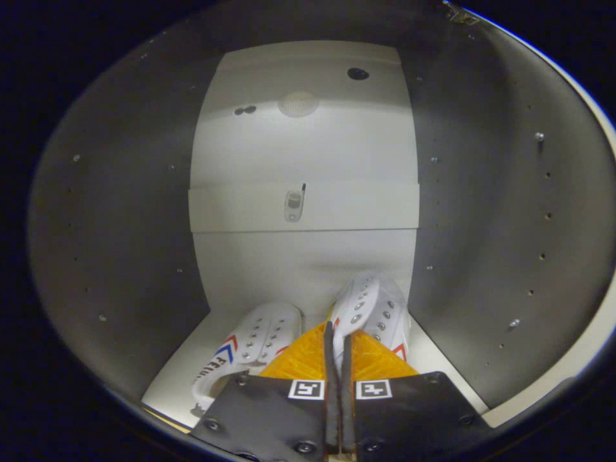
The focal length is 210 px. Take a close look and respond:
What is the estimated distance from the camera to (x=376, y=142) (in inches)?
9.65

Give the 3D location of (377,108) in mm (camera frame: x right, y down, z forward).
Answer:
(87, -197, 233)

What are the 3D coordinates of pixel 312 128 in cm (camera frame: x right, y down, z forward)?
(0.0, -15.6, 24.8)

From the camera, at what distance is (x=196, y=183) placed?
276 mm

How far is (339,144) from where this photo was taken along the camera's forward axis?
9.86 inches

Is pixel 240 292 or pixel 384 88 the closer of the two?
pixel 384 88

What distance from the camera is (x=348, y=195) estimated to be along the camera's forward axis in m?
0.261

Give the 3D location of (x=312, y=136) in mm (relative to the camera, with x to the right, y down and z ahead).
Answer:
(1, -142, 250)

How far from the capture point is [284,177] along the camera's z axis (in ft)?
0.866

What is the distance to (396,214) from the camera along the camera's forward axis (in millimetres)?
261

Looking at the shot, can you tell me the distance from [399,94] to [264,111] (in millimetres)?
196

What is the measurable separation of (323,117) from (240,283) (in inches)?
11.63

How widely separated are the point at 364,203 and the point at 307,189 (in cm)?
7.5

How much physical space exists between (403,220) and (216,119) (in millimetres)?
323

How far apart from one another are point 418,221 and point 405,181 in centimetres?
6.6

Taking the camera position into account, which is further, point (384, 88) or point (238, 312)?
point (238, 312)

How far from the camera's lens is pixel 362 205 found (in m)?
0.262

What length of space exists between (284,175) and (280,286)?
178mm

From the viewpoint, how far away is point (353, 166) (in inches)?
10.03

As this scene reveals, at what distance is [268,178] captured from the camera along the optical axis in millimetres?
265
